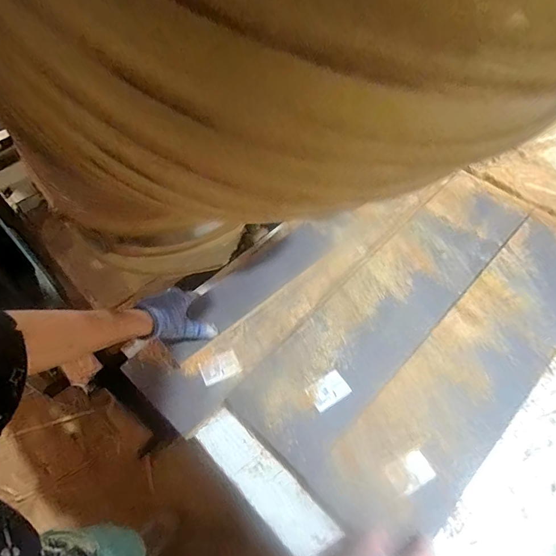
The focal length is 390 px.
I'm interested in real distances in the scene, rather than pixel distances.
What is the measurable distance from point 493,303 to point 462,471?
0.282 m

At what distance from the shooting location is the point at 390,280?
0.699 m

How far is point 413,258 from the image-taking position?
72.8 cm

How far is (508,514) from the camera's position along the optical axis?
51.5 cm

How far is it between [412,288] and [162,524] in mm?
1058

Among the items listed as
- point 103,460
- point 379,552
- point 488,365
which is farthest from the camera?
point 103,460

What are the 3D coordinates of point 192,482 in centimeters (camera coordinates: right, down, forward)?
(-27.8, 66.3, 119.3)

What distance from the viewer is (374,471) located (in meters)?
0.526

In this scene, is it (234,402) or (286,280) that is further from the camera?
(286,280)

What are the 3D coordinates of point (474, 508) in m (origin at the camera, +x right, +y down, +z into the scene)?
(0.253, 0.303, 0.519)

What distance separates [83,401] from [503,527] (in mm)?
1368

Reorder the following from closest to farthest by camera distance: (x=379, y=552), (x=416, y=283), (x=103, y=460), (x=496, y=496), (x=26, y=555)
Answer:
(x=26, y=555)
(x=379, y=552)
(x=496, y=496)
(x=416, y=283)
(x=103, y=460)

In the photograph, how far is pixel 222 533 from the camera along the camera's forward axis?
111.2cm

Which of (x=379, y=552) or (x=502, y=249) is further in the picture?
(x=502, y=249)

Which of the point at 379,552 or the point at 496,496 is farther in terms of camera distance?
the point at 496,496

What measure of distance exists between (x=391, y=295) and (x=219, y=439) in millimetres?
367

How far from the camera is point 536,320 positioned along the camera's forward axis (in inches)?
26.10

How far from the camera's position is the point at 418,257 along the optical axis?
730 mm

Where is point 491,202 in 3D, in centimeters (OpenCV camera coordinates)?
(41.0, -14.3, 81.2)

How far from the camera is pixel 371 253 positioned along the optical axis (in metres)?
0.728

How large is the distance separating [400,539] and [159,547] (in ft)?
3.139

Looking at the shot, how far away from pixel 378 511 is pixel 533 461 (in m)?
0.234

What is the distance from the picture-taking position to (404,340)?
25.06 inches
